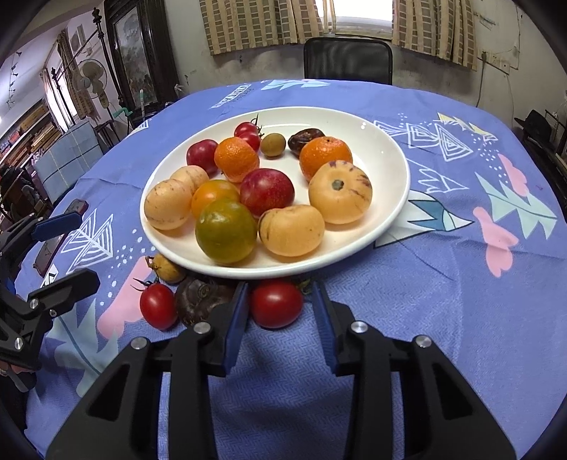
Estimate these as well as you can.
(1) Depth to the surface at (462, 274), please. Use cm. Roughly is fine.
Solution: 12
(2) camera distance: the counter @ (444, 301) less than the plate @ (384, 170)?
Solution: yes
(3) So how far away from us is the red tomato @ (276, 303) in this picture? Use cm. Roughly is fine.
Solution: 11
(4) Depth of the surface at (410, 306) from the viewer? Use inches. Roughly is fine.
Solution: 5
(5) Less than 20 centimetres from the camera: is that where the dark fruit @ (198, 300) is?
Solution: yes
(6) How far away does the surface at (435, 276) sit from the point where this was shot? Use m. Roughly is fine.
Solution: 0.12
